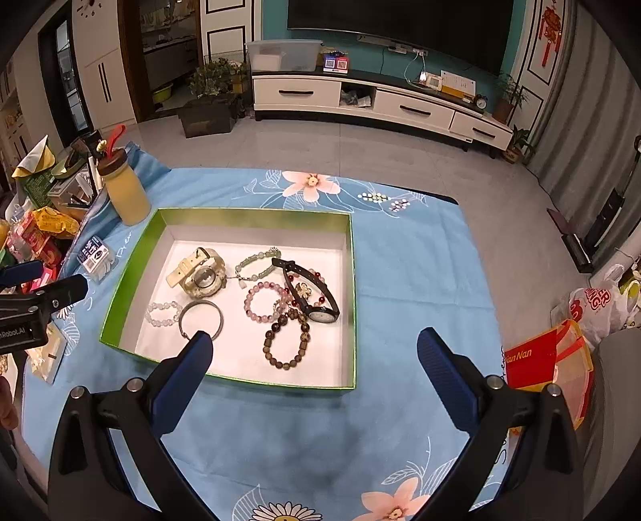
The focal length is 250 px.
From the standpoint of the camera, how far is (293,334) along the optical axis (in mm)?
281

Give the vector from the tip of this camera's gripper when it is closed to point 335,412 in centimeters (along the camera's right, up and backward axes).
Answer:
(2.0, -12.8, -10.1)

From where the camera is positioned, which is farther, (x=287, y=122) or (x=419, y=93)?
(x=287, y=122)

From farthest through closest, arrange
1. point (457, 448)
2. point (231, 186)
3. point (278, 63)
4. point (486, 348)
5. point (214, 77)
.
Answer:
point (214, 77) > point (278, 63) > point (231, 186) > point (486, 348) > point (457, 448)

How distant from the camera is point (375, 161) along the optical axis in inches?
52.70

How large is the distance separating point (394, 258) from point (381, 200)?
137 millimetres

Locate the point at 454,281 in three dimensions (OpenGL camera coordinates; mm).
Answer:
(213, -31, -338)

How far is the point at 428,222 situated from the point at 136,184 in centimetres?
53.5

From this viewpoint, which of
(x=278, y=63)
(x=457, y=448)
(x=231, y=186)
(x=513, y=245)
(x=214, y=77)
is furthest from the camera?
(x=214, y=77)

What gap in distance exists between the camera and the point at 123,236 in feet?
1.156

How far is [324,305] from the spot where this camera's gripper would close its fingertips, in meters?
0.175

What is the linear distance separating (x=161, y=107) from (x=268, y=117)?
5.466ft

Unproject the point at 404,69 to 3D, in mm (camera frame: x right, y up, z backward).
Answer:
(672, 1459, -1368)

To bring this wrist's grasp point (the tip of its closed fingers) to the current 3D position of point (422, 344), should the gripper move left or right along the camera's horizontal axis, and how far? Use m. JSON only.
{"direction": "right", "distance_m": 0.048}

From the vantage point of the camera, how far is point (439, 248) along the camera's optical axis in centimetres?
37.4

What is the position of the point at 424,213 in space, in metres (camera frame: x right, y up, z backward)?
(0.201, 0.090, -0.424)

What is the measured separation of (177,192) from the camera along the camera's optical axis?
16.61 inches

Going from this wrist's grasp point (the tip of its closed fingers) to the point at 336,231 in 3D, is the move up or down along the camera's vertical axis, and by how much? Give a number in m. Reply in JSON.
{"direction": "up", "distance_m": 0.075}

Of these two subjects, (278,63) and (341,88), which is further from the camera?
(341,88)

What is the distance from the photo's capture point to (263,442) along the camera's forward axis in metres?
0.205

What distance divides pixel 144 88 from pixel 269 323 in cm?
287.0

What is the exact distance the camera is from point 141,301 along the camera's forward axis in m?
0.267

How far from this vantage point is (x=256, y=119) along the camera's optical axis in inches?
62.33

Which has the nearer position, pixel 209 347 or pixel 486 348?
pixel 209 347

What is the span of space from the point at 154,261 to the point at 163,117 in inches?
97.27

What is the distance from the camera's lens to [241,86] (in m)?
1.419

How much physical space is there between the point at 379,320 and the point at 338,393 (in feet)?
0.358
